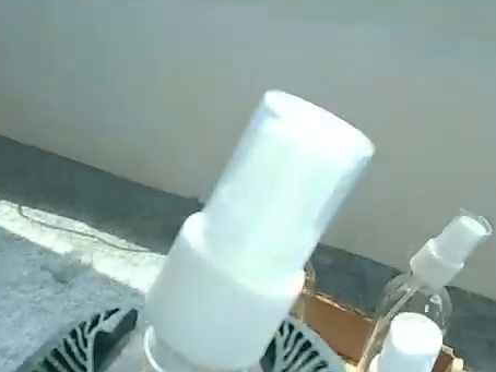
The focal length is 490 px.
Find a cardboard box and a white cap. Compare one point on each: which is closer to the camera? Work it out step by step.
Cardboard box: at (342, 325), depth ≈ 35.3 cm
White cap: at (439, 260), depth ≈ 26.1 cm
Comparison: 26.1 < 35.3
Closer: white cap
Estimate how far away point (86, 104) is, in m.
0.55
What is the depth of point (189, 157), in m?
0.52
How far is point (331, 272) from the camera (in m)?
0.45
